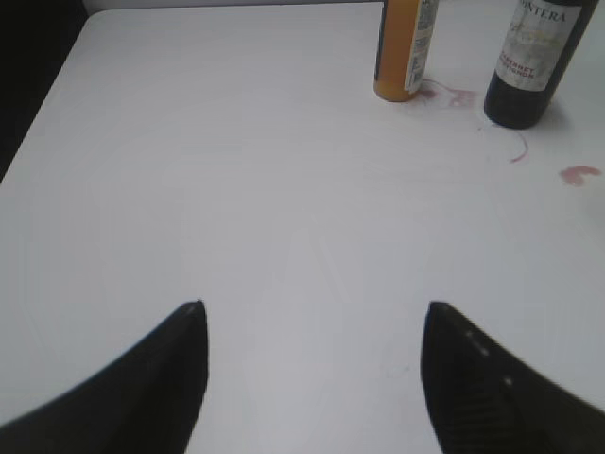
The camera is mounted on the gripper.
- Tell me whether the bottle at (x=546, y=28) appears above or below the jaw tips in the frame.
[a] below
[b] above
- [b]
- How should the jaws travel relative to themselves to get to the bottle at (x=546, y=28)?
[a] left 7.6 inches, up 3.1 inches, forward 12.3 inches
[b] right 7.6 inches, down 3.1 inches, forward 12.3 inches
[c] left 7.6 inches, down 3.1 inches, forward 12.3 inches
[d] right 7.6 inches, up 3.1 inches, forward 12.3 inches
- [d]
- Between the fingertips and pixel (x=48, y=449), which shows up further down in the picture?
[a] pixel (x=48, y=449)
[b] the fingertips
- [a]
